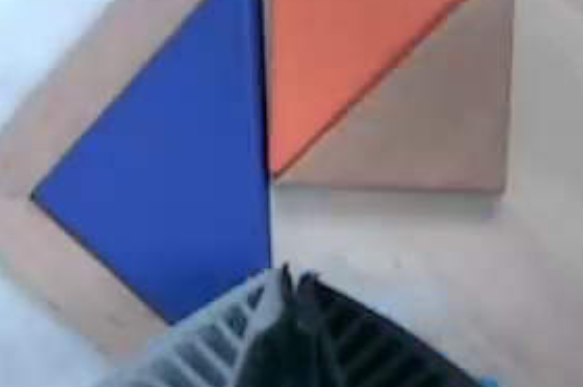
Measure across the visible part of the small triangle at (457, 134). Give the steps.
Real size: about 2.4 cm
Endpoints: (394, 69), (502, 182)
Size in the image = sqrt((502 - 394)^2 + (182 - 69)^2) = 156 px
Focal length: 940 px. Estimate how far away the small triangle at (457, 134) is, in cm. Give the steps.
Depth = focal length * real size / size in the image = 940 * 2.4 / 156 = 14.5 cm
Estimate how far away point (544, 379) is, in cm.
14.7
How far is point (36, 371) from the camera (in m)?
0.152
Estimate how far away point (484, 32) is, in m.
0.138
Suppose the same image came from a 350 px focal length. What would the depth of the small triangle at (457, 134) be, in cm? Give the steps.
Depth = focal length * real size / size in the image = 350 * 2.4 / 156 = 5.4 cm
